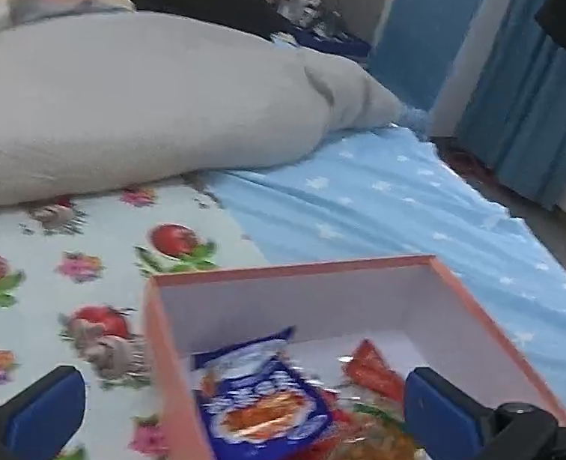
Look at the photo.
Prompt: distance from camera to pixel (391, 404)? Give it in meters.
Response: The depth is 0.535m.

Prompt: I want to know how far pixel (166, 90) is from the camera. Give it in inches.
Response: Roughly 34.6in from the viewpoint.

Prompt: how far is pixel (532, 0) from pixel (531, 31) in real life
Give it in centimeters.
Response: The distance is about 14.8cm.

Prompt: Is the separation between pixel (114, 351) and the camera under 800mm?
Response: Yes

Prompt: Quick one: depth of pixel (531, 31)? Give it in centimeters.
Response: It's 226.1cm away.

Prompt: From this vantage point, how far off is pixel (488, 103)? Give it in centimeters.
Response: Somewhere near 252.1cm.

